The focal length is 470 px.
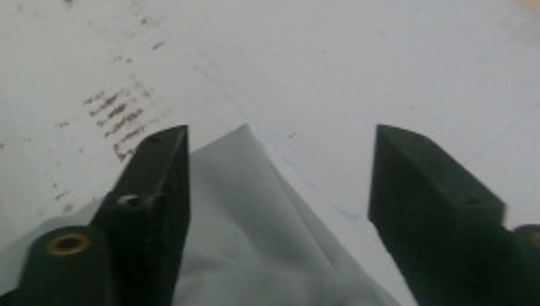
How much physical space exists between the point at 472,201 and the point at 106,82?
0.922ft

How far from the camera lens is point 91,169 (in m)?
0.27

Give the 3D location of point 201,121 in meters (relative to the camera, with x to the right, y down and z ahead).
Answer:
(-0.043, -0.019, 0.287)

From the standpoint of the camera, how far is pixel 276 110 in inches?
11.34

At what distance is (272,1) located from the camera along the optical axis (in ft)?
1.14

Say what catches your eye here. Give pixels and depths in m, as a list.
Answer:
- cloth [270,289]: 0.214 m

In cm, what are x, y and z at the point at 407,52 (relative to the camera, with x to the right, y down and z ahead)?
(8.9, -6.6, 31.0)

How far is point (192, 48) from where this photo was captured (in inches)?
12.79

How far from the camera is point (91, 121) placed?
293 mm

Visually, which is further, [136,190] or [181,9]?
[181,9]

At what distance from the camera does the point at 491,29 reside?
0.32 metres

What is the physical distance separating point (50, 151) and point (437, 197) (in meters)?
0.26

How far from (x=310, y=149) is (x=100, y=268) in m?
0.21

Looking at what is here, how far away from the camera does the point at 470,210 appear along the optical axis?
0.07m

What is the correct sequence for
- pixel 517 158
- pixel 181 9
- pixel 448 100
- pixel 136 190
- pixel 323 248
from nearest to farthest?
pixel 136 190 → pixel 323 248 → pixel 517 158 → pixel 448 100 → pixel 181 9

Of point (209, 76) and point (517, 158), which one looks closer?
point (517, 158)

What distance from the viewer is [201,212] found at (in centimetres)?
24.9

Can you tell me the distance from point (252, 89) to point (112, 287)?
24.6cm
